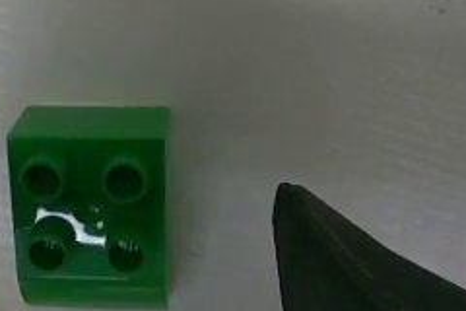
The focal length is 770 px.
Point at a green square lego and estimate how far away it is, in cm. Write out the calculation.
Pixel: (88, 166)
Edge pixels: (89, 107), (89, 306)
Span in pixels = 306 − 107 = 199 px
Real span ≈ 4.2 cm
Distance = focal length × real span ÷ span in pixels = 770 × 4.2 ÷ 199 = 16.3 cm
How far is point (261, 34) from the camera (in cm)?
16.0
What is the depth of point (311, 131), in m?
0.165
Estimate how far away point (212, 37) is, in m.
0.160
